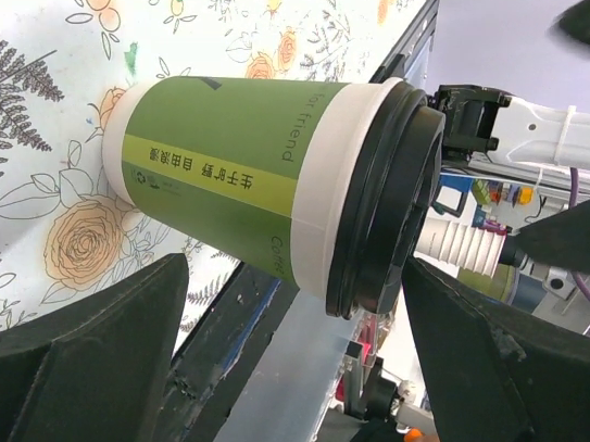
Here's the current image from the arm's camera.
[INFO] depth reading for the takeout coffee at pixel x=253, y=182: 0.136 m
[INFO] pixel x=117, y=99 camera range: 0.177 m
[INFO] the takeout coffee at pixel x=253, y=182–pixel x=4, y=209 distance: 0.088 m
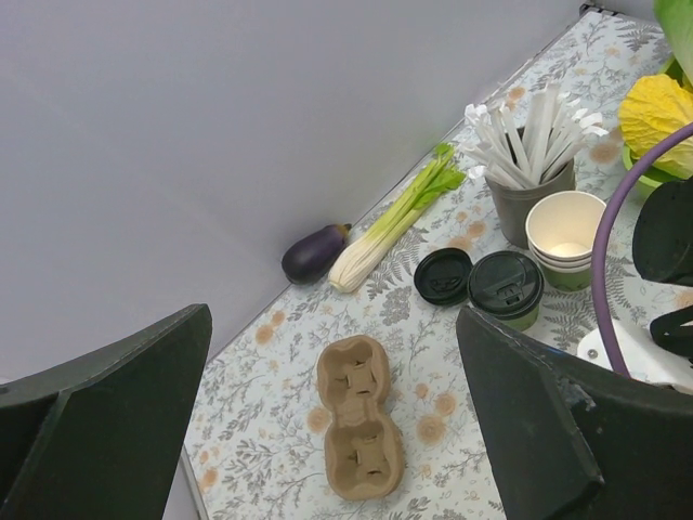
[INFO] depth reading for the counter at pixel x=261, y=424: 0.719 m
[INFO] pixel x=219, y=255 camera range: 0.723 m
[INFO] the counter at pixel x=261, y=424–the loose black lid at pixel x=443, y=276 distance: 0.391 m
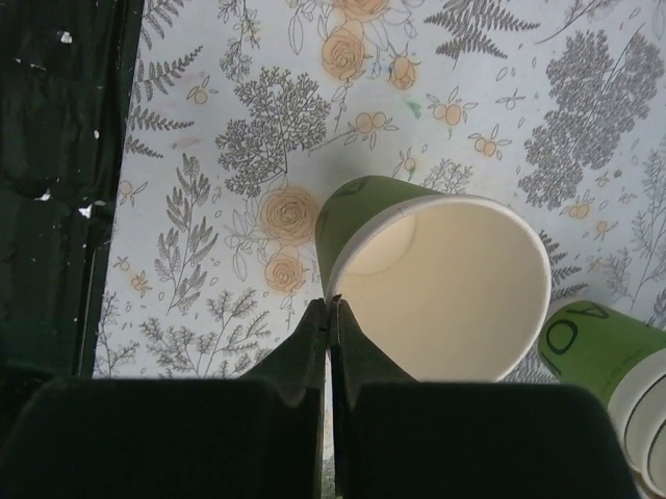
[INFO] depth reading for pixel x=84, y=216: 0.257 m
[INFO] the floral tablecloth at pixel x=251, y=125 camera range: 0.254 m
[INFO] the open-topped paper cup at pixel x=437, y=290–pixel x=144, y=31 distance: 0.215 m
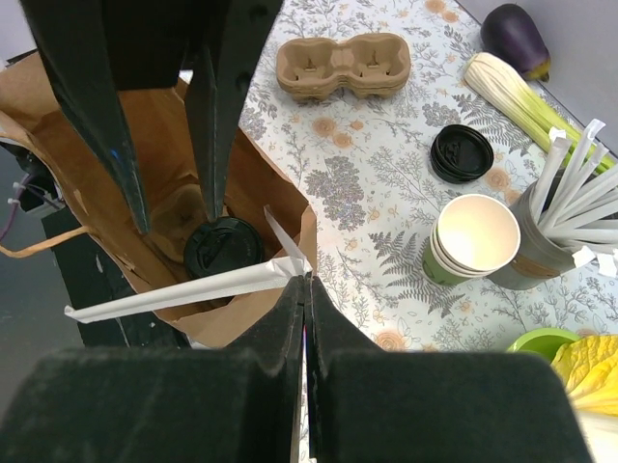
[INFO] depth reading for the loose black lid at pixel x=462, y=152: 0.580 m
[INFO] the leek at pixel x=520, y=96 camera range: 0.606 m
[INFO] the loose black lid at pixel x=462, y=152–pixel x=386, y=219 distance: 0.156 m
